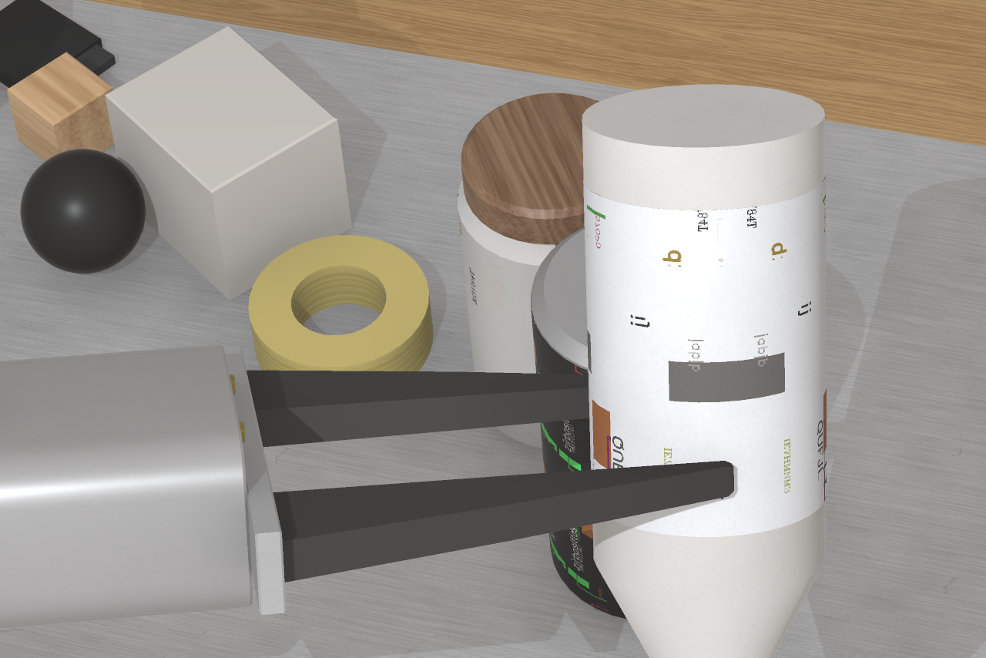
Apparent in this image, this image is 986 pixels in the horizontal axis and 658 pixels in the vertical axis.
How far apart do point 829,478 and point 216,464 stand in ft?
1.21

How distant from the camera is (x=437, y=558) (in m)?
1.11

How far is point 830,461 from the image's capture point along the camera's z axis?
44.25 inches

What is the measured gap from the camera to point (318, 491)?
31.77 inches

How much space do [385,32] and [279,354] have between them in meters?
1.24

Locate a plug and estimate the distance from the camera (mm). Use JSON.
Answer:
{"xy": [44, 41], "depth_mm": 1275}

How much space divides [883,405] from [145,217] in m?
0.26

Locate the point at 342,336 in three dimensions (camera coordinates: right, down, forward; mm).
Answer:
(-50, 2, 1149)

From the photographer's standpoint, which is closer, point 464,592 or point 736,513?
point 736,513

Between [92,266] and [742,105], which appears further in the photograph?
[92,266]

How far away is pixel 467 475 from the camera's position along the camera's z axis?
1.13 metres

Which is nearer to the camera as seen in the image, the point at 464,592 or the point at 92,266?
the point at 464,592

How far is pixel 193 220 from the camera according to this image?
1.18 meters

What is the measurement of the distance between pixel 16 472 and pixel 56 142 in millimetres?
448

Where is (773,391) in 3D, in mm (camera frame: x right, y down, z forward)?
(66, 15, 819)

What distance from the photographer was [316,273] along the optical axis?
1171mm

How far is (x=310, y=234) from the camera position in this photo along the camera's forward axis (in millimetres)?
1196

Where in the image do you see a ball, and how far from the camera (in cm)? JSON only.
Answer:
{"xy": [82, 211], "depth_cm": 117.2}

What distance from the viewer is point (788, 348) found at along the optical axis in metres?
0.82
